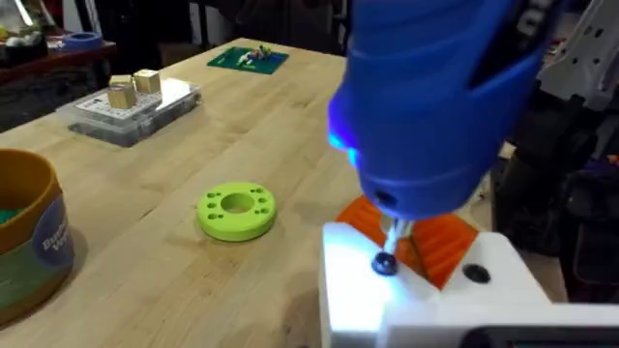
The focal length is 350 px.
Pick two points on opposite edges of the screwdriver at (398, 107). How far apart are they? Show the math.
Real span ≈ 4.2 cm
Edge pixels: (340, 84), (500, 148)
Span in pixels = sqrt((500 - 340)^2 + (148 - 84)^2) = 172 px
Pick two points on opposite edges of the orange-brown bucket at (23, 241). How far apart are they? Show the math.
Real span ≈ 13.4 cm
Edge pixels: (37, 155), (37, 306)
Span in pixels = 306 - 155 = 151 px
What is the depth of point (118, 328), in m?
0.294
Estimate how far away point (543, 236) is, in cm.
39.8
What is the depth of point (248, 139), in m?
0.569
